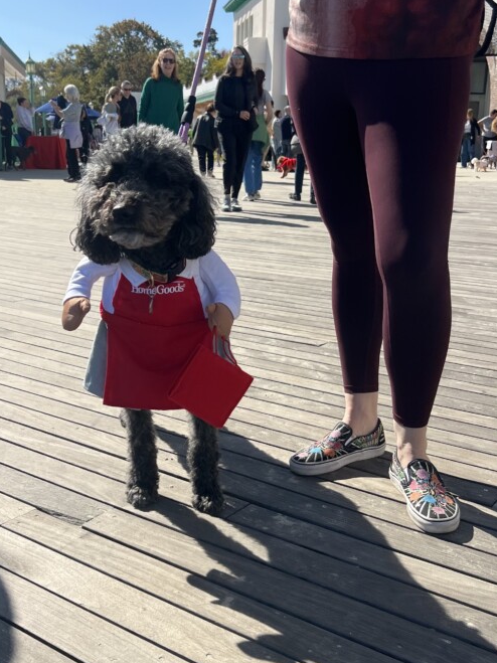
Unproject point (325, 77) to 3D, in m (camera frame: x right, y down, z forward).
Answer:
(0.22, -0.74, 2.18)

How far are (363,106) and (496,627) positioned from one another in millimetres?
1404

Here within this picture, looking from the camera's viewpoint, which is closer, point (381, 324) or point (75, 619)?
point (75, 619)

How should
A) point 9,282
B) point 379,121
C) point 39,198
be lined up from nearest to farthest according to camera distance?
point 379,121, point 9,282, point 39,198

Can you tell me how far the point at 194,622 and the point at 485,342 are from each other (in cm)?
276

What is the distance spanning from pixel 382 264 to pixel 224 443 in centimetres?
98

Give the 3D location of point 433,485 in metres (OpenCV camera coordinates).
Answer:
(0.55, 0.46, 2.20)

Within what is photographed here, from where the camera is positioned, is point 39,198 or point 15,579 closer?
point 15,579

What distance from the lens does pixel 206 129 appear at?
9.92 metres

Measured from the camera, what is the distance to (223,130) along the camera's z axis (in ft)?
27.8

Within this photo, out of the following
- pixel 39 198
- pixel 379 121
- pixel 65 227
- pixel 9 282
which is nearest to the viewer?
pixel 379 121

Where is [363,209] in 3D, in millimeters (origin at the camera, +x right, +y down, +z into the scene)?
(368, -390, 2376)

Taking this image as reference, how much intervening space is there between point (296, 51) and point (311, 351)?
6.02 ft

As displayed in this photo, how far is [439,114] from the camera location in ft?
6.66

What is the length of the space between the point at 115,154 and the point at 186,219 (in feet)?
0.90

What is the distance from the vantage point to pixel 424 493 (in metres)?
2.18

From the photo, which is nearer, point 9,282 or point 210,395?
point 210,395

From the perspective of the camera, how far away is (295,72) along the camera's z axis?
91.0 inches

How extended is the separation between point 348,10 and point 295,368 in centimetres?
184

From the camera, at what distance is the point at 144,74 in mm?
53708

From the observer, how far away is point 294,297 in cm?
503

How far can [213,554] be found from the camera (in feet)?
6.58

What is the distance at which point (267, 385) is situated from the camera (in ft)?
10.9
